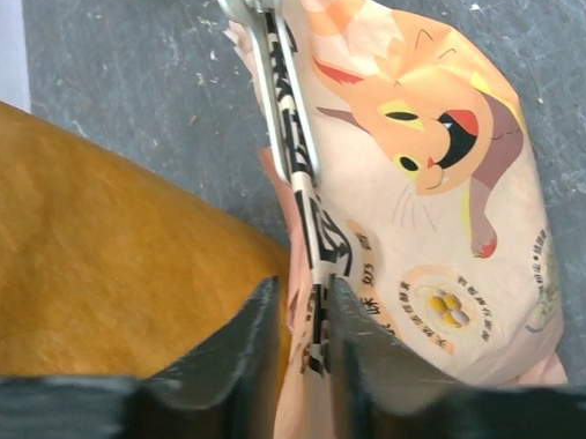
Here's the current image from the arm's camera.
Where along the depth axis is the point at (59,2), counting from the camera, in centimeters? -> 62.5
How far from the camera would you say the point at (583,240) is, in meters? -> 0.262
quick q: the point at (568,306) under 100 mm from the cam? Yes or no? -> No.
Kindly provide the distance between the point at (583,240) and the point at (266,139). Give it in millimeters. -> 241
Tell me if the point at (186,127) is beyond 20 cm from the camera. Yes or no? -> Yes.
